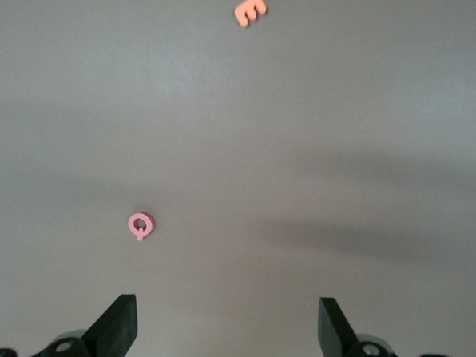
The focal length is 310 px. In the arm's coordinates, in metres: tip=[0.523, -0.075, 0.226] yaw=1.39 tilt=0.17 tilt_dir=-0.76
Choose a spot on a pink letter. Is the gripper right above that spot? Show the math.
Pink letter: pixel (140, 224)
Going straight down, the gripper lands at: (256, 201)
Offset right in the picture ≈ -0.158 m
Offset up in the picture ≈ -0.034 m
Picture right, in the arm's axes = (cos(yaw), sin(yaw)) = (cos(1.39), sin(1.39)) = (0.180, 0.984)
Picture up, in the arm's axes = (-sin(yaw), cos(yaw)) = (-0.984, 0.180)
Move = offset right × picture right + offset up × picture up = -0.158 × (0.180, 0.984) + (-0.034) × (-0.984, 0.180) = (0.005, -0.162) m
New position = tip + move = (0.523, -0.075) + (0.005, -0.162) = (0.528, -0.237) m
Distance to move = √(0.005² + (-0.162)²) = 0.162 m
Lined up (within 0.02 m)? 0.162 ≥ 0.02, so no
